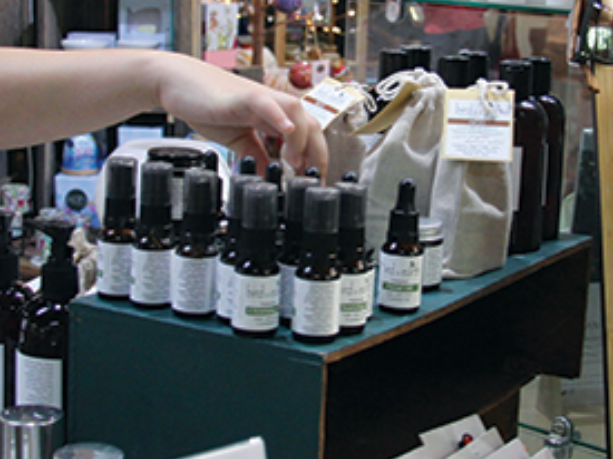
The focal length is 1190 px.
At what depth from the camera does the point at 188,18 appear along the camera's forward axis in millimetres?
4923

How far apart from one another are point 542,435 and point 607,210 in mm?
543

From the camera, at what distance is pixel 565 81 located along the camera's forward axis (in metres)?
1.98

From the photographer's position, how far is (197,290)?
1244 millimetres

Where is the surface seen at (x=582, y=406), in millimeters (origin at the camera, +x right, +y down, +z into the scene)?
(413, 265, 1761)

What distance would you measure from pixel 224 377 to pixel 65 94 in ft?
1.15

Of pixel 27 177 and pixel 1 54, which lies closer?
pixel 1 54

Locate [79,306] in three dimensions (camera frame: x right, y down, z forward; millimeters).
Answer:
(-237, 80, 1296)

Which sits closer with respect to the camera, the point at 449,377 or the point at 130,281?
the point at 130,281

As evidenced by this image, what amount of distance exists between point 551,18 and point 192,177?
91cm

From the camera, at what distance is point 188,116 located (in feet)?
3.98

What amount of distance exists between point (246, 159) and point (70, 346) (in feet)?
0.95

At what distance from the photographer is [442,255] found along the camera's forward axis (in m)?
1.41

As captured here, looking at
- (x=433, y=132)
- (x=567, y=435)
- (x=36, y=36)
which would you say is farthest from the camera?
(x=36, y=36)

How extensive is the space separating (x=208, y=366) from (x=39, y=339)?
23 centimetres

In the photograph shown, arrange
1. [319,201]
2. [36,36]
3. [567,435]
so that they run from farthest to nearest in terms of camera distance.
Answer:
[36,36] → [567,435] → [319,201]

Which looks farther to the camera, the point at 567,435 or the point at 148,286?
the point at 567,435

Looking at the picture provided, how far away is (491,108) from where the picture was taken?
1449 mm

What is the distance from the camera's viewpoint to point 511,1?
2.15 meters

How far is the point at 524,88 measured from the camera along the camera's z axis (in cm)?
159

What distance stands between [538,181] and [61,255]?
0.63 meters

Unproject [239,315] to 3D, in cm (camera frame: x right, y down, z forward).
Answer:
(-6, 8, 119)

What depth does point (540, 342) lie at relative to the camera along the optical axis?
178 cm
